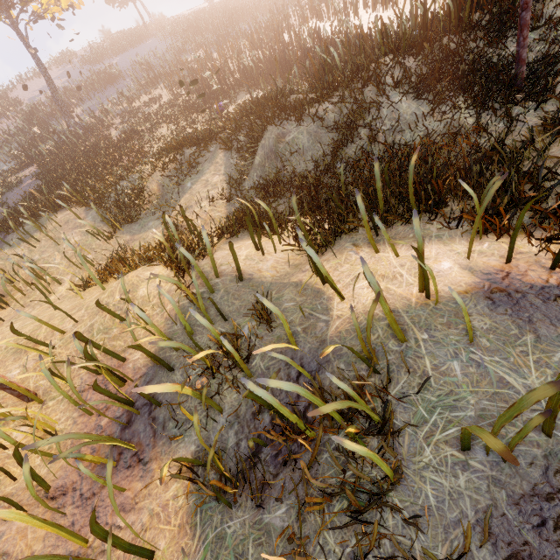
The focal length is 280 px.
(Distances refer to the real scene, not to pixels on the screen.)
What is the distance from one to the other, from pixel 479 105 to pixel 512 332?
5265 mm

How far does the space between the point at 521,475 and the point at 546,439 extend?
0.98ft

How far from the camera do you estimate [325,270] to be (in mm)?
3428

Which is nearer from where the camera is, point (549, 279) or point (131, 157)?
point (549, 279)

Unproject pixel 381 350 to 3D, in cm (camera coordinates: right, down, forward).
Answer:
(101, 70, 277)

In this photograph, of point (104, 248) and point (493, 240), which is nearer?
point (493, 240)

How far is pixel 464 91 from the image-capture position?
223 inches

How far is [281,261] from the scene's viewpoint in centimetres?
516

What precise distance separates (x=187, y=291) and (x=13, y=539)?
3039 millimetres

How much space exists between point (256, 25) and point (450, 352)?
2399 cm

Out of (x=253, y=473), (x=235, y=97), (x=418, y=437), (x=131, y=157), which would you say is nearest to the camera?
(x=418, y=437)

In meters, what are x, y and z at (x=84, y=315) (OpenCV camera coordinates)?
(-3.61, 0.65, 5.17)

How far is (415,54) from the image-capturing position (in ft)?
22.0

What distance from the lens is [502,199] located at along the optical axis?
11.0ft

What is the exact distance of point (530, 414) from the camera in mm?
1931

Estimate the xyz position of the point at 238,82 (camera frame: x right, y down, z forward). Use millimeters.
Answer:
(-2177, -10334, 14664)

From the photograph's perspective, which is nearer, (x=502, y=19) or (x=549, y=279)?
(x=549, y=279)

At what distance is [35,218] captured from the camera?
10555mm

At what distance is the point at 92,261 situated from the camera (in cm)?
857

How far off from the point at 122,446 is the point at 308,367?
7.76 ft

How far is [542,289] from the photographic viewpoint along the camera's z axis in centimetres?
259

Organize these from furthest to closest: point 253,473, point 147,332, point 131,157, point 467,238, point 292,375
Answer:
point 131,157, point 147,332, point 467,238, point 292,375, point 253,473

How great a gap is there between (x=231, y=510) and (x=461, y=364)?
2.32 meters
